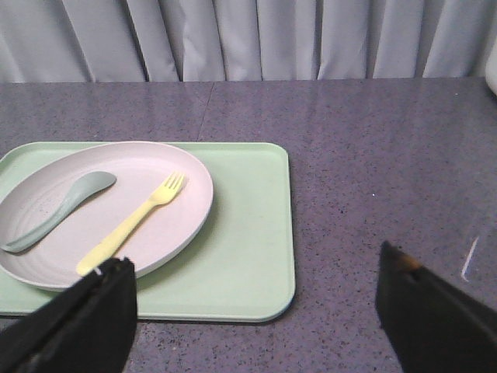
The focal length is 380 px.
| the tray at pixel (234, 275) horizontal side vs hand | Left. |
| the fork at pixel (168, 189) distance along gripper axis | 31.6 cm. |
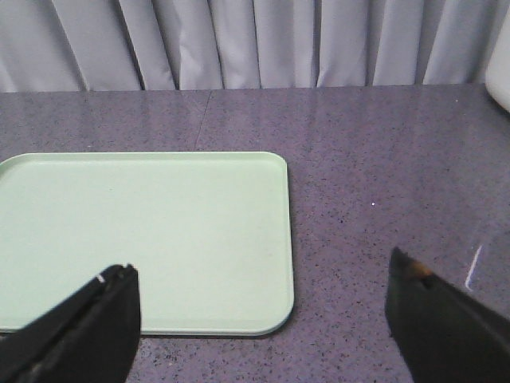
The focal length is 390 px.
| the tray at pixel (199, 221) horizontal side vs hand | Left. |
| the tray at pixel (199, 221) distance along gripper axis | 28.9 cm. |
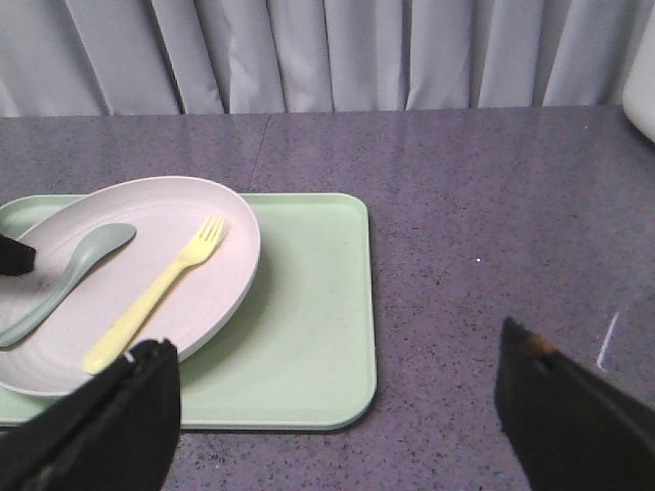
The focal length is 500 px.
| the grey-green spoon at pixel (107, 237) horizontal side vs hand | Left. |
| the tray at pixel (290, 365) distance along gripper axis | 20.5 cm. |
